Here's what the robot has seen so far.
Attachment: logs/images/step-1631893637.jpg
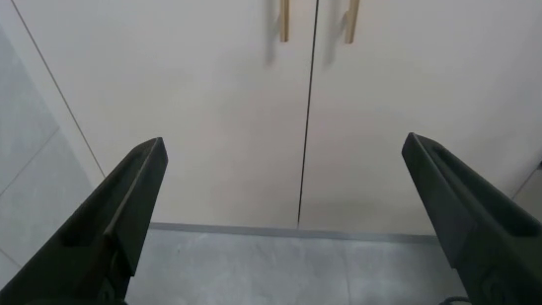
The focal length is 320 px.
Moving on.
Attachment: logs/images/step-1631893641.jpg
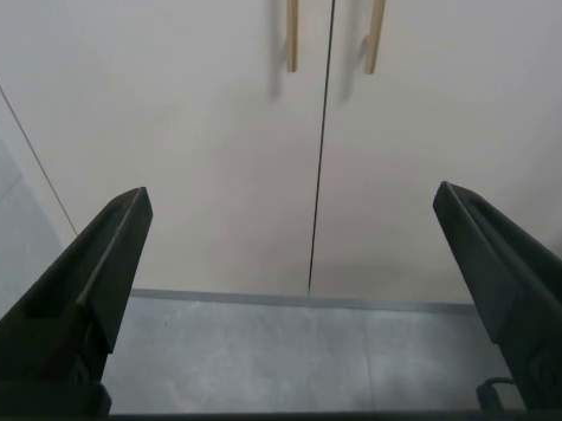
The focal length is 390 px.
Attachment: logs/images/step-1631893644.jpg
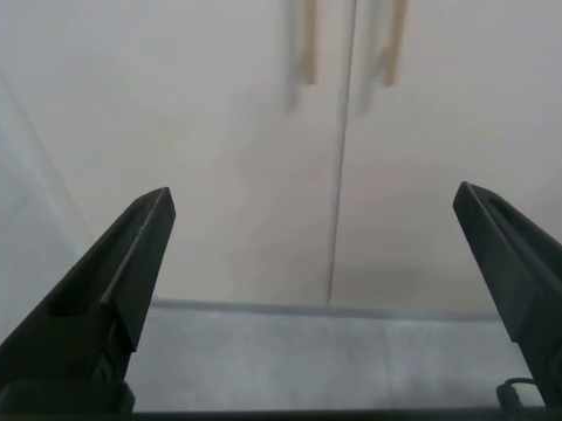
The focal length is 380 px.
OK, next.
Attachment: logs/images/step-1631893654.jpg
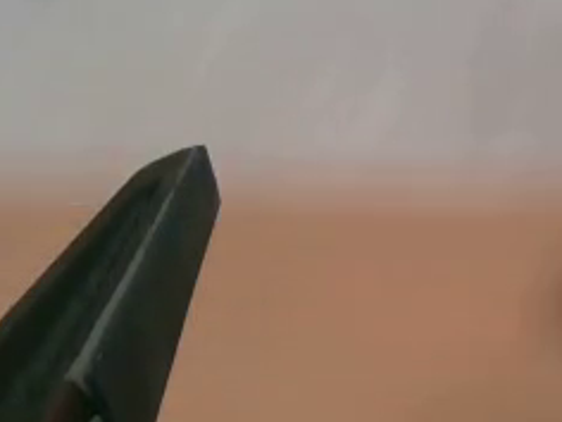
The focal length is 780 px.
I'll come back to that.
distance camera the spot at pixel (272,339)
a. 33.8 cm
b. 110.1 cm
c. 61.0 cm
c
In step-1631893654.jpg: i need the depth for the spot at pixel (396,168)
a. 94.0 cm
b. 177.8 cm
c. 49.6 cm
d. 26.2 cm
a
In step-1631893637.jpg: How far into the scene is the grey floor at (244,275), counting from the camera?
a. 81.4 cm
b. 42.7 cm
a
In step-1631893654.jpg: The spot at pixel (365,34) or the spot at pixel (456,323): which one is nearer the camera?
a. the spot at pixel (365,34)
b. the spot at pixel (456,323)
b
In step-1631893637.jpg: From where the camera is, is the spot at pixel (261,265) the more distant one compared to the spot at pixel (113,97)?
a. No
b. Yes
b
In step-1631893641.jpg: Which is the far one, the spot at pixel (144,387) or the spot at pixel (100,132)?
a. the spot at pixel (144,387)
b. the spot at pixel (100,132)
a
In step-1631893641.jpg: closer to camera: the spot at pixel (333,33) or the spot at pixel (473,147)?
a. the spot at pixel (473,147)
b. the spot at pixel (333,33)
b
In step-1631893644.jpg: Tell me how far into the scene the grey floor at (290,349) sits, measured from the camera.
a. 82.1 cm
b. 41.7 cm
a
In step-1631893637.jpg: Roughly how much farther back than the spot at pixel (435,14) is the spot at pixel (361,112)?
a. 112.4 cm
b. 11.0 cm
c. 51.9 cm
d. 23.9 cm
b
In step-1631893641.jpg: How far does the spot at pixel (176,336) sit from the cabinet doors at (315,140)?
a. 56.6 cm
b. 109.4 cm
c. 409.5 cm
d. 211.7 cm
a
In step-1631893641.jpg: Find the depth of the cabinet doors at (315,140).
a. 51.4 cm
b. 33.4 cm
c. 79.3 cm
a
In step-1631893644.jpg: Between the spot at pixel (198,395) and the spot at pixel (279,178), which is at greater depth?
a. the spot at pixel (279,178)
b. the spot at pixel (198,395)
b
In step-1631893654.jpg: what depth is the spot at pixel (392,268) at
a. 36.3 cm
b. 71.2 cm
b
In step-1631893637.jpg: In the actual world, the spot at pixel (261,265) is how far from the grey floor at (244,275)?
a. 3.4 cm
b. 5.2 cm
b
